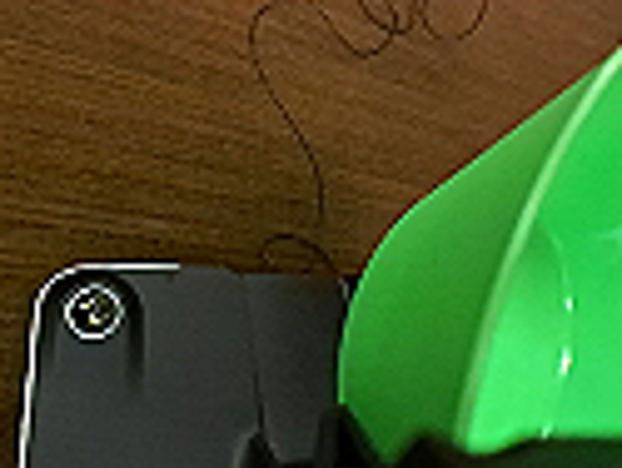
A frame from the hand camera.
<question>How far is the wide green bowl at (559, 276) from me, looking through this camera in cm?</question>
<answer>18.8 centimetres.</answer>
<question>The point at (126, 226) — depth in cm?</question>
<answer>80.2 centimetres.</answer>
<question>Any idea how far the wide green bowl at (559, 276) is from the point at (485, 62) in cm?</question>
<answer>135.2 centimetres.</answer>
